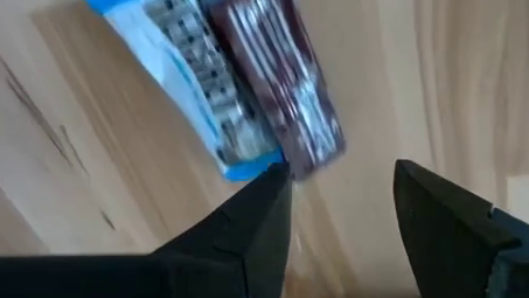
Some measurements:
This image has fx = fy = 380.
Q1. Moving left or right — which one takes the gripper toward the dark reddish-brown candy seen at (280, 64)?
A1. left

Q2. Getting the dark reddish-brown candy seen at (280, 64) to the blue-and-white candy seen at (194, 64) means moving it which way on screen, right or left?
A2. left

